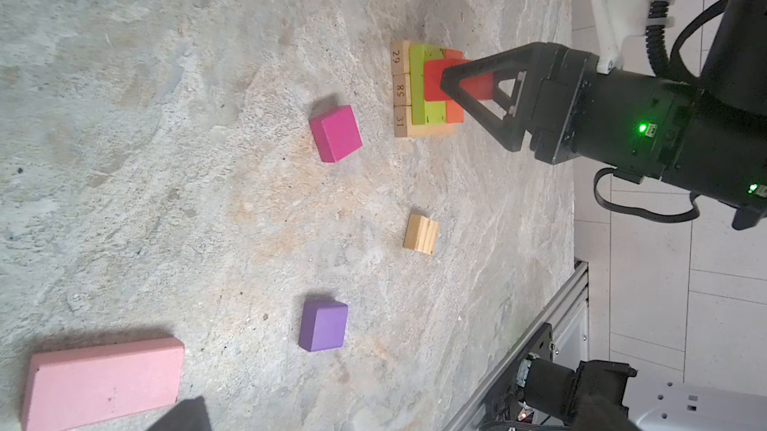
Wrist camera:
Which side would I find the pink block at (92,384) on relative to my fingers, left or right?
left
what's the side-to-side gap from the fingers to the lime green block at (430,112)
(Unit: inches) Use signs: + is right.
1.4
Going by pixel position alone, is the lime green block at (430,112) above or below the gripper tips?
above
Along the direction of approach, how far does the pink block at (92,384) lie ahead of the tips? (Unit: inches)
2.6
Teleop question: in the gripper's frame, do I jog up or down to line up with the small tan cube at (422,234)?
down
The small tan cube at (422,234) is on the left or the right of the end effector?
right
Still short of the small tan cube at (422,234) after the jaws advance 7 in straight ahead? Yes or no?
yes
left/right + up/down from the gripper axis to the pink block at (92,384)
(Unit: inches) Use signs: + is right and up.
(-5.3, -2.6)
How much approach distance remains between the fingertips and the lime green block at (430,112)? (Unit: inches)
10.3
